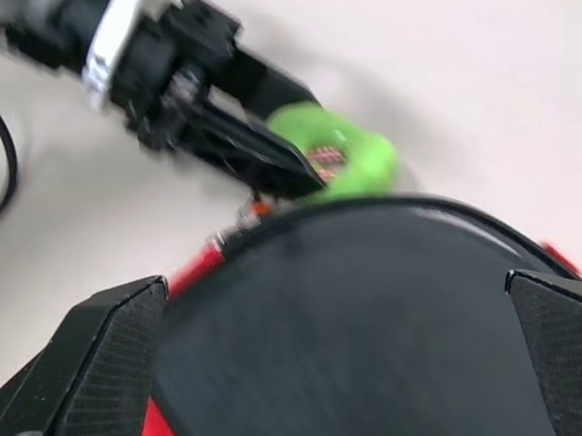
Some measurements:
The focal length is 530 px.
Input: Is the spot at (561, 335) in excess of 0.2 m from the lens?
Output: No.
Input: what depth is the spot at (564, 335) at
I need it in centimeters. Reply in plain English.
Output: Seen from the camera, the spot at (564, 335) lies at a depth of 8.6 cm.
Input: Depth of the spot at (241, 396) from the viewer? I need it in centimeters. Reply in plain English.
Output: Along the camera's viewing axis, the spot at (241, 396) is 18.3 cm out.
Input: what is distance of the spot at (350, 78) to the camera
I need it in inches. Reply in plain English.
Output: Along the camera's viewing axis, the spot at (350, 78) is 13.8 in out.
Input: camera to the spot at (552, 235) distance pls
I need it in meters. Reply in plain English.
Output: The estimated depth of the spot at (552, 235) from the camera is 0.262 m.
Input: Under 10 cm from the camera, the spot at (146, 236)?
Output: No.
